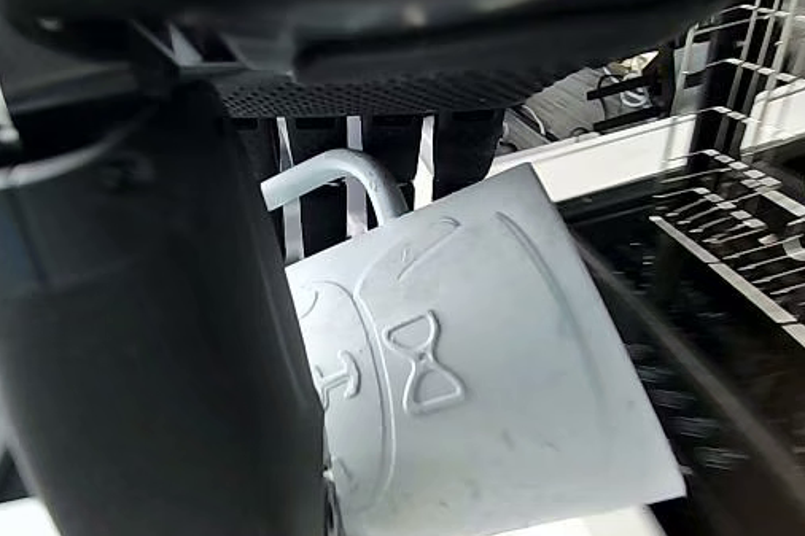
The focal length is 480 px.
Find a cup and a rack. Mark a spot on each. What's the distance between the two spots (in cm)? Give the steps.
Cup: pixel (498, 361), depth ≈ 8.5 cm
Rack: pixel (769, 233), depth ≈ 48.4 cm
Difference in the image plane ≈ 40.5 cm
Depth difference = 48.4 − 8.5 = 39.9 cm
Straight-line distance = √(difference in the image plane² + depth difference²) = √(40.5² + 39.9²) = 56.9 cm
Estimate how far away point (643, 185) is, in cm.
59.5
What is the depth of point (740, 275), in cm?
45.5
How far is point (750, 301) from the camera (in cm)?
42.9
